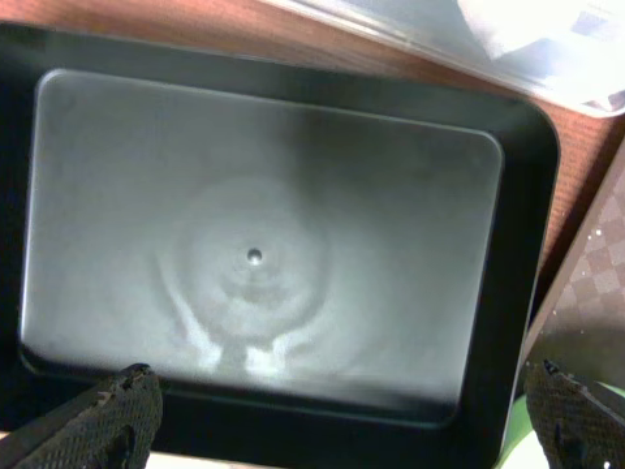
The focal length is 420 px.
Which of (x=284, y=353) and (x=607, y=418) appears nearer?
(x=607, y=418)

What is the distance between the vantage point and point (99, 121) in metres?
0.229

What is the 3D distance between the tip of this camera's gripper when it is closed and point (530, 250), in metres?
0.138

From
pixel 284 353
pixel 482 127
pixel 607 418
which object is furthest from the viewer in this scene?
pixel 284 353

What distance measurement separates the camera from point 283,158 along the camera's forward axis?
22.5 centimetres

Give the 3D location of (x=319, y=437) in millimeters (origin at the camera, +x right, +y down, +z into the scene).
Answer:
(4, 107, 223)

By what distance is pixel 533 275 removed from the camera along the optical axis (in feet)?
0.610

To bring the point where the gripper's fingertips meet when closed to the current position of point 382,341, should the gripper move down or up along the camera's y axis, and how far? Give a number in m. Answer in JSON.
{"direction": "down", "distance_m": 0.026}

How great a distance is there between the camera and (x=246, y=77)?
204mm

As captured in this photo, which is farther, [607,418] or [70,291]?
[70,291]

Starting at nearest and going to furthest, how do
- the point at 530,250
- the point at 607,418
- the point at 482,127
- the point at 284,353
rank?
the point at 607,418
the point at 530,250
the point at 482,127
the point at 284,353

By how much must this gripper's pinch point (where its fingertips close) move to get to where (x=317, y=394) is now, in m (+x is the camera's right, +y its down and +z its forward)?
(-0.002, 0.056, 0.142)

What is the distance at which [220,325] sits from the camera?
236 mm

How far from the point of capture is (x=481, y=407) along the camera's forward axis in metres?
0.216

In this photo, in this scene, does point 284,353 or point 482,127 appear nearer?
point 482,127

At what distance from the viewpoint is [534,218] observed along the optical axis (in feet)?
0.623

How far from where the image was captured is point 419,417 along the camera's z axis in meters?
0.235

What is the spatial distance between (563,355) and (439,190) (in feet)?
0.379

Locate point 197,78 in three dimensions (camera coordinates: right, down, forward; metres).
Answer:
(-0.057, -0.077, 0.213)

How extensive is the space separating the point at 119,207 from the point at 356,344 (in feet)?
0.486

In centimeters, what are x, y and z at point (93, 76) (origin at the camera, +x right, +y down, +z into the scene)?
(-11.4, -8.2, 22.6)

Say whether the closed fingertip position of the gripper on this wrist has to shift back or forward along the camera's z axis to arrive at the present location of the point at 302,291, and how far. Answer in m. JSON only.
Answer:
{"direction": "forward", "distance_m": 0.137}

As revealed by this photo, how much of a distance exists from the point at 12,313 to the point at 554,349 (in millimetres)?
298

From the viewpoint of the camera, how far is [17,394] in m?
0.232

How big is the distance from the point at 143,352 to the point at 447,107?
0.208 meters

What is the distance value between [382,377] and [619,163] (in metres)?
0.170

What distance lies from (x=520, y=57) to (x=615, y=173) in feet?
0.265
